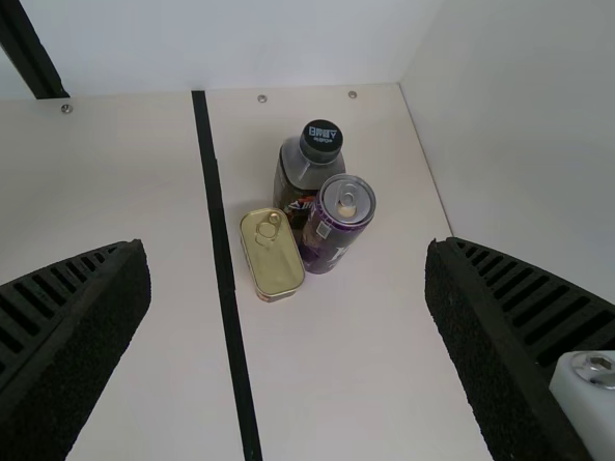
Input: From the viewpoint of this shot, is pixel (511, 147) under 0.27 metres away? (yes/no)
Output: No
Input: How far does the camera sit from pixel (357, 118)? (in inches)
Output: Roughly 24.0 inches
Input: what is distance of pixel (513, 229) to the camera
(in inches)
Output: Roughly 17.9 inches
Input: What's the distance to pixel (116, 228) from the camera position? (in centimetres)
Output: Roughly 48.5 centimetres
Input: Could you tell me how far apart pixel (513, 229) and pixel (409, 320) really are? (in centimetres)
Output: Roughly 16.4 centimetres
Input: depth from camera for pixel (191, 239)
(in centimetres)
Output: Roughly 49.6 centimetres
